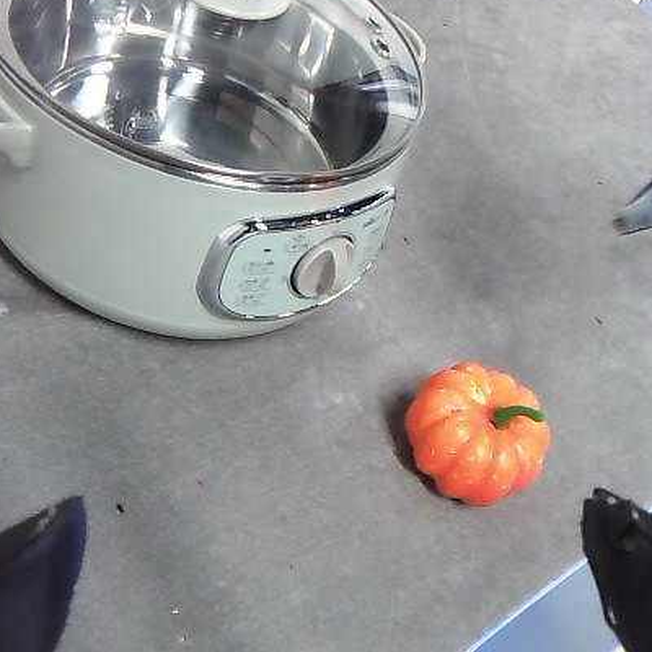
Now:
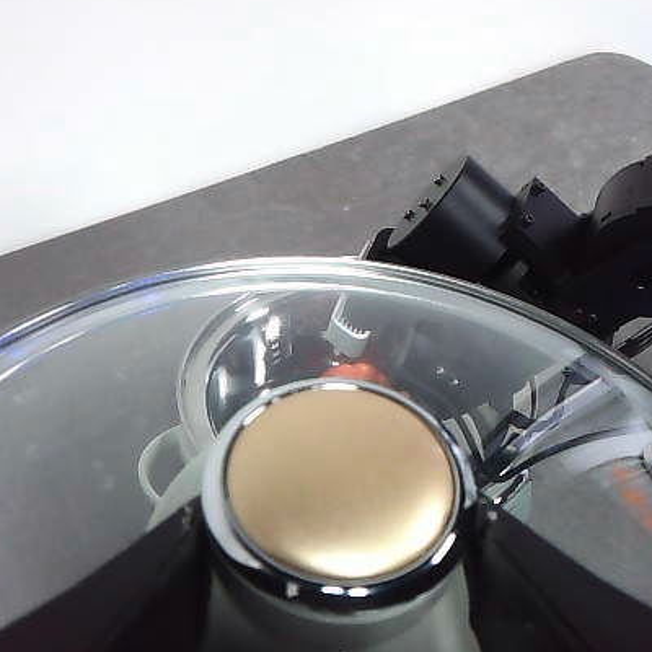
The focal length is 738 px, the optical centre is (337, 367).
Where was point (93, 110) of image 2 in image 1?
out of view
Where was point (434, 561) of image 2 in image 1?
moved
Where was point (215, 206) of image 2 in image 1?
out of view
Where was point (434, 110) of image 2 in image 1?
out of view
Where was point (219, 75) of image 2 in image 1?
out of view
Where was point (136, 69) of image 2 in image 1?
out of view
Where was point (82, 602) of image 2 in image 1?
on the gripper
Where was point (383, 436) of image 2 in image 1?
out of view
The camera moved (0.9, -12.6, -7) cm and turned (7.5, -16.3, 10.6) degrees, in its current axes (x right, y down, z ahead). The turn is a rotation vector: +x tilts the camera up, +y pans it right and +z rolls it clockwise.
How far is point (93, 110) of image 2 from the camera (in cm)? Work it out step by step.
In image 1: out of view, so can't triangulate
Estimated depth ≈ 75.8 cm
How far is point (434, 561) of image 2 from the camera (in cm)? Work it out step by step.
In image 1: it moved, so can't triangulate
Estimated depth ≈ 10.5 cm
